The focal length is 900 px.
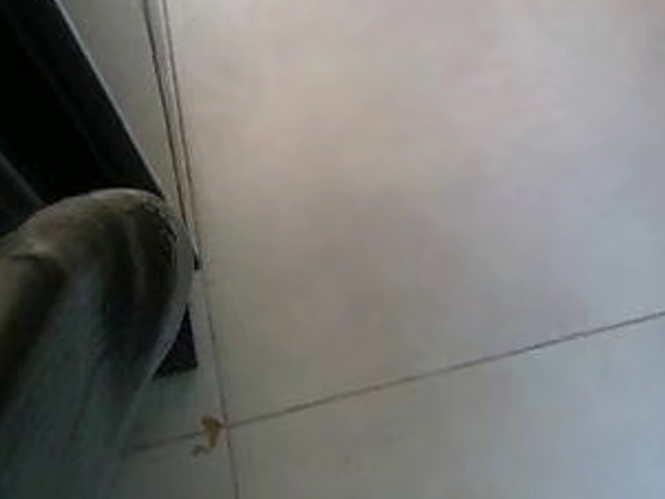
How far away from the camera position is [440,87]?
857 millimetres

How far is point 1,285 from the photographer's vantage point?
0.076 metres

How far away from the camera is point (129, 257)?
9.4 centimetres

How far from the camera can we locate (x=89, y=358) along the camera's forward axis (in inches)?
3.39

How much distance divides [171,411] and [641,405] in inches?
15.03

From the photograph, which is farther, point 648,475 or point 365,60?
point 365,60

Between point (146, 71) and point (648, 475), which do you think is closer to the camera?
point (648, 475)

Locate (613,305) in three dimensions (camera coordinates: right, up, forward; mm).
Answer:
(243, -50, 759)

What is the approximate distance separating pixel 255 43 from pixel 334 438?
39.8 centimetres

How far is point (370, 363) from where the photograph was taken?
75.8 centimetres

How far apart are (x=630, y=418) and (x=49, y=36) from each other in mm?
525

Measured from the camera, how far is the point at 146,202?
0.337 feet

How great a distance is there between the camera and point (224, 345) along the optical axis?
777mm

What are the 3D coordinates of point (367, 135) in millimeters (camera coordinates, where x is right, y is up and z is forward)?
(34, 108, 846)

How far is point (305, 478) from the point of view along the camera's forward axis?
725 millimetres

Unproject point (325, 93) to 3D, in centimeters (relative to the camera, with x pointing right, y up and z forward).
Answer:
(-0.6, 15.2, 86.6)

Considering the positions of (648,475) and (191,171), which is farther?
(191,171)

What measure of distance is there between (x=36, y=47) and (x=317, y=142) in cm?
43.2

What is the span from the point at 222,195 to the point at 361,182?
128mm

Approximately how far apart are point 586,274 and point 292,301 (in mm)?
258

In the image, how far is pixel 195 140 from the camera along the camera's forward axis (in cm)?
85.9
